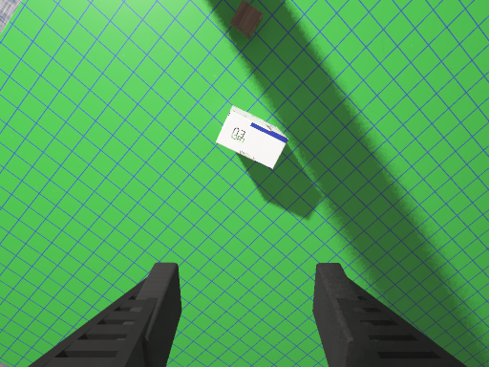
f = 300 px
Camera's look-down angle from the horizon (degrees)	72
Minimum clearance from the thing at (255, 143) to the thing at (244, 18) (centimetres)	7.8
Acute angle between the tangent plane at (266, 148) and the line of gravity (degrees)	90
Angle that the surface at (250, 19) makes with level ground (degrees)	0
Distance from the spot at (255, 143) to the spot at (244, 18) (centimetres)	14.5
